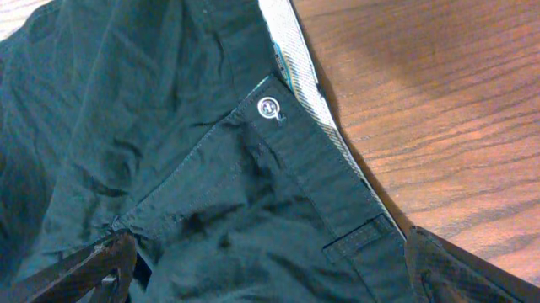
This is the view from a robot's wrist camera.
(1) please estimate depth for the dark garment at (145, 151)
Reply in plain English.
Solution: The camera sees the dark garment at a depth of 259mm.
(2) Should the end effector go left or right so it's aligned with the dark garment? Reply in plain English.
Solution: To grasp the dark garment, the jaws have to slide left.
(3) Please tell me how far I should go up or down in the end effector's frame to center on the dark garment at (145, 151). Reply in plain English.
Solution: The gripper's vertical error to the dark garment at (145, 151), expressed in its own frame, is 37mm down.
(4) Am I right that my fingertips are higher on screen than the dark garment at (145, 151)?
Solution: No.
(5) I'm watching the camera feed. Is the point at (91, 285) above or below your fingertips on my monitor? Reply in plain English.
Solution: In the image, the point at (91, 285) is below the fingertips.
